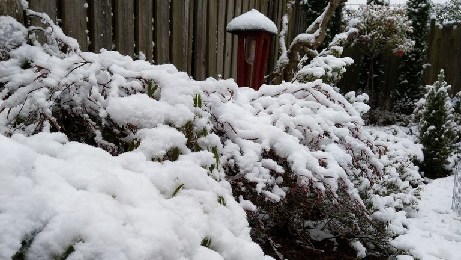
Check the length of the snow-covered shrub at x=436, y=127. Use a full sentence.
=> The true length of the snow-covered shrub at x=436, y=127, not its pixel size, is 0.87 m.
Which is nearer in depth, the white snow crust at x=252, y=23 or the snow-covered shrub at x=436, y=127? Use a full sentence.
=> The nearer to the camera, of the white snow crust at x=252, y=23 and the snow-covered shrub at x=436, y=127, is the white snow crust.
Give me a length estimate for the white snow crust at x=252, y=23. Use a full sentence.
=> Lengthwise, the white snow crust at x=252, y=23 comes in at around 0.22 m.
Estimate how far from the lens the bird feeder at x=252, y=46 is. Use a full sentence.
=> Along the camera's viewing axis, the bird feeder at x=252, y=46 is 2.25 m out.
